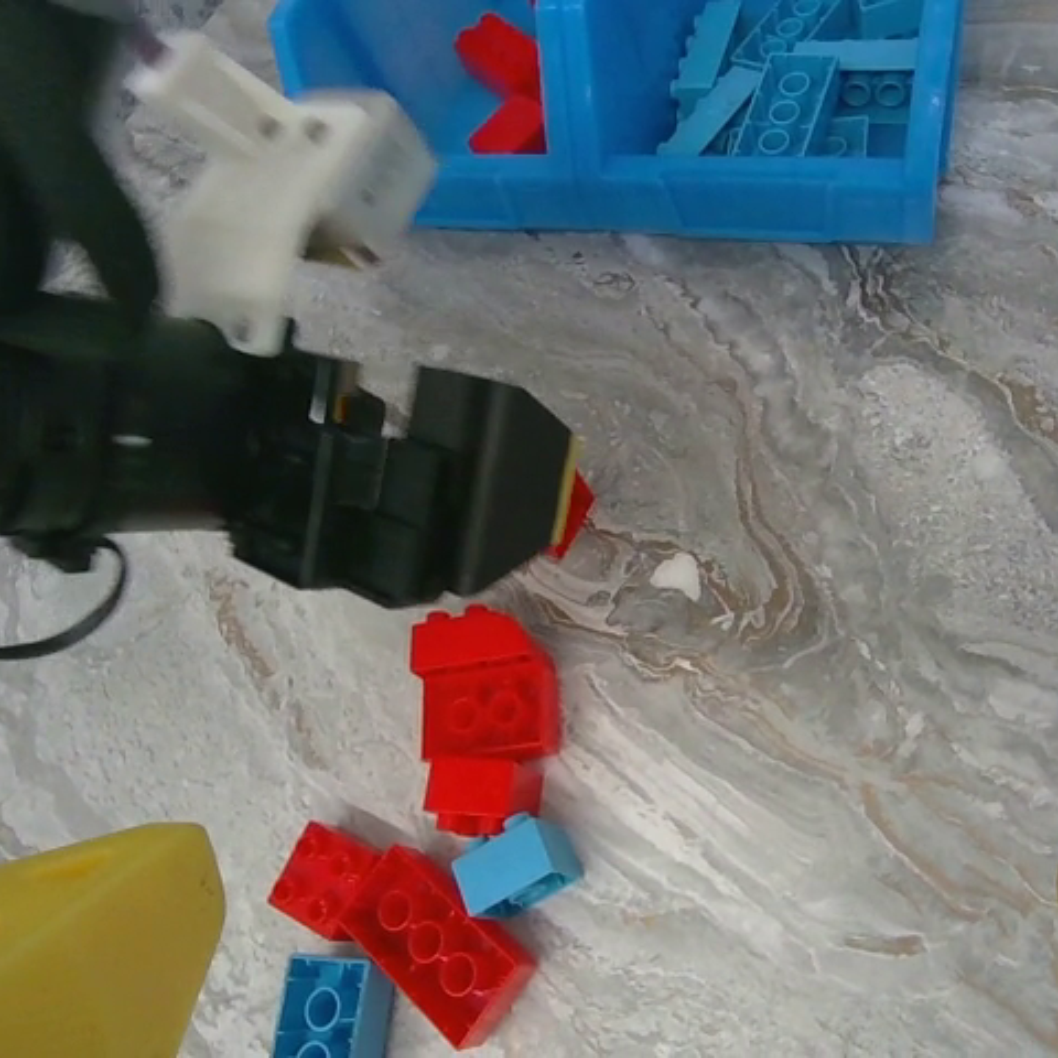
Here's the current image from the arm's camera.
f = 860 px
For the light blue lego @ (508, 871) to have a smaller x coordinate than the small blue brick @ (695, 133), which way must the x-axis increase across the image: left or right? right
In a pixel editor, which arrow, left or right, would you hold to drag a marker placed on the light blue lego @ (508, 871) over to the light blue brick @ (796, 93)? right
